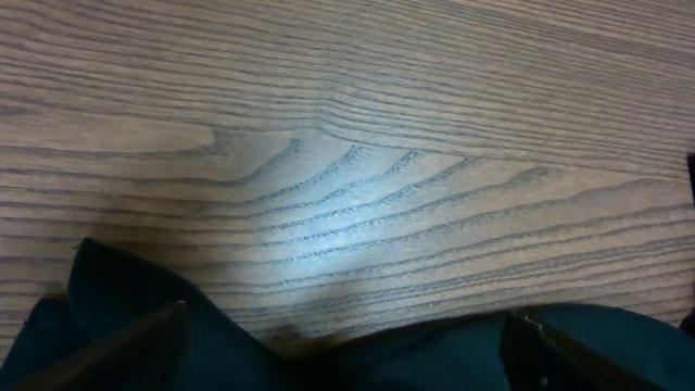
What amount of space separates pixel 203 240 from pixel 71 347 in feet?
0.204

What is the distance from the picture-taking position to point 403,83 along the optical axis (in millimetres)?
190

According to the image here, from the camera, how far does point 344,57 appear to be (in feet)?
0.599

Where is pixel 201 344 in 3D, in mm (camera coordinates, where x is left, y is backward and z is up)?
(61, -146, -62)

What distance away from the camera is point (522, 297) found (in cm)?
19.6

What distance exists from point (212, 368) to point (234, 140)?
0.100 metres

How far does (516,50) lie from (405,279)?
0.152 metres

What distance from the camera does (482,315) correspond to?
0.619 feet

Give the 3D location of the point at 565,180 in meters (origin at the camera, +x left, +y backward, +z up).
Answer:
(-0.130, -0.211, 0.009)

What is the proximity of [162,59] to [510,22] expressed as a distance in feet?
0.640

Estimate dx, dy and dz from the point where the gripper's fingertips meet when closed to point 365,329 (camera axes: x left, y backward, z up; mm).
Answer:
(-9, -77, -31)

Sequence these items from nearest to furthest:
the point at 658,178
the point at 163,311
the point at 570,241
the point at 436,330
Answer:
the point at 163,311, the point at 436,330, the point at 570,241, the point at 658,178

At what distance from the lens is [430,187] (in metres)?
0.188

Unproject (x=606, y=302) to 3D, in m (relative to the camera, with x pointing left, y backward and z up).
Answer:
(-0.155, -0.210, -0.064)

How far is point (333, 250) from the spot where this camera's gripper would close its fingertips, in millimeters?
77

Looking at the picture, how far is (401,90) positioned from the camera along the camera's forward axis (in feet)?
0.619

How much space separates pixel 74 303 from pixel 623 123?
31.1 centimetres

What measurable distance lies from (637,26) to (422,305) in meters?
0.241

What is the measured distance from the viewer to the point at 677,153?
23.6 centimetres

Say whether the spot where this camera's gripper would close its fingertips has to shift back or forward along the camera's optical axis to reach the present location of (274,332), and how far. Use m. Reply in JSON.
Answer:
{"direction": "forward", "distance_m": 0.066}

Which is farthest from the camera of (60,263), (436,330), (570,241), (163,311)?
(570,241)

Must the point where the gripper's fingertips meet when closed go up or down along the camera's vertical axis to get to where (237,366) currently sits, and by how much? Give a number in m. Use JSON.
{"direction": "down", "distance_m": 0.039}

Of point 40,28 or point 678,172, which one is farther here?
point 678,172

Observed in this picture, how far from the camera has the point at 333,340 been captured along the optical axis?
16.8 cm

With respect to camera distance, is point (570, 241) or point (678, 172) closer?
point (570, 241)

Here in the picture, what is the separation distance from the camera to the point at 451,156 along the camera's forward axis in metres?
0.193

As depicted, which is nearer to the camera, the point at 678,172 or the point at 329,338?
the point at 329,338
